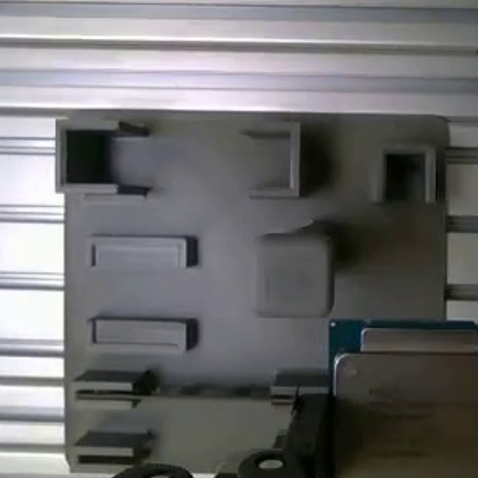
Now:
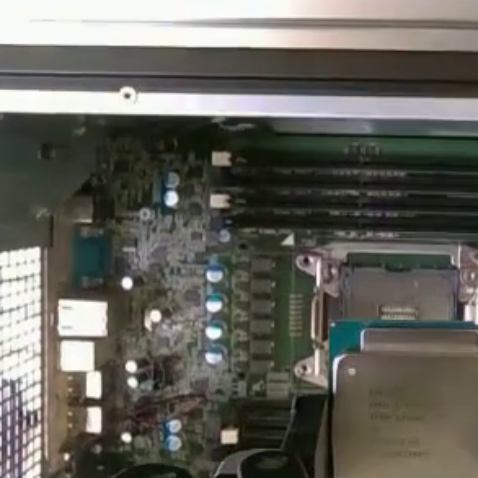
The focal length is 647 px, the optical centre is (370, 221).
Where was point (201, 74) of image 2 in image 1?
out of view
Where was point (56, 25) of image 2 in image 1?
out of view
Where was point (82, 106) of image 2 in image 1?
out of view
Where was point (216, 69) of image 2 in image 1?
out of view
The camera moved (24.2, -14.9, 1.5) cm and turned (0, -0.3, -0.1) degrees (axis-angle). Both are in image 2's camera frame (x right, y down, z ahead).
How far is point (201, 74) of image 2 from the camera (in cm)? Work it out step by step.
Same point in image 1: out of view, so can't triangulate
Depth by eye ≈ 17.6 cm
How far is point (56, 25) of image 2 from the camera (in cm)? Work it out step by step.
Same point in image 1: out of view, so can't triangulate
Depth by eye ≈ 17.5 cm
